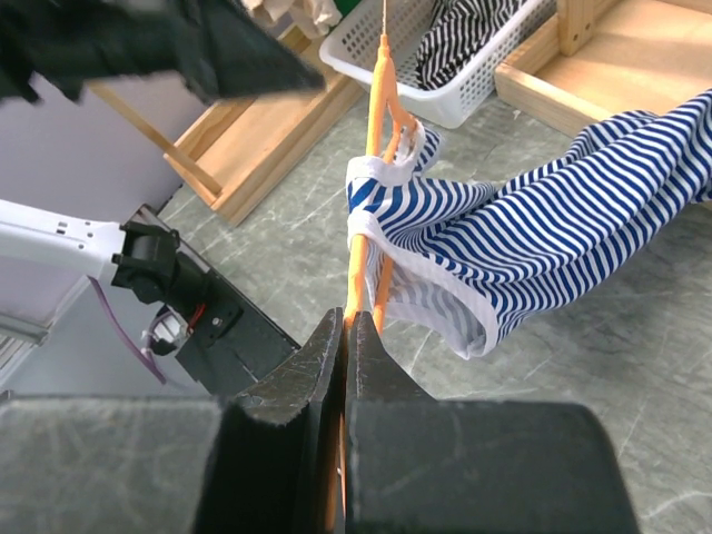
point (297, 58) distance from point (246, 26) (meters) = 0.040
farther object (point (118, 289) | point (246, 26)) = point (118, 289)
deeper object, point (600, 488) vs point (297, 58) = point (297, 58)
